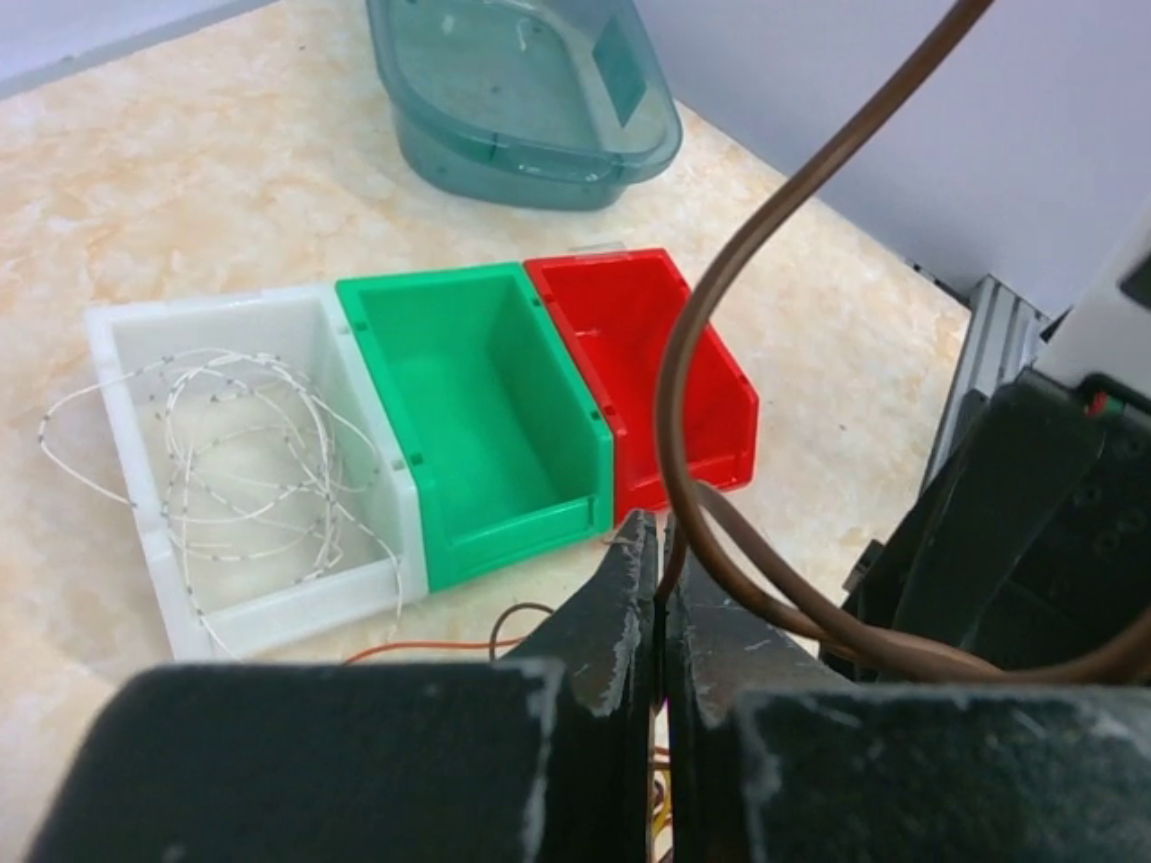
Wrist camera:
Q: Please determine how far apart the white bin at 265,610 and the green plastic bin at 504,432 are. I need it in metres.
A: 0.198 metres.
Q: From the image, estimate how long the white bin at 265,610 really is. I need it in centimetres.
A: 18.4 centimetres.
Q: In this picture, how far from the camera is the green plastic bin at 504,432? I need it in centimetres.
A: 52.9 centimetres.
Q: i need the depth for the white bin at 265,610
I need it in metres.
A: 0.372 metres.
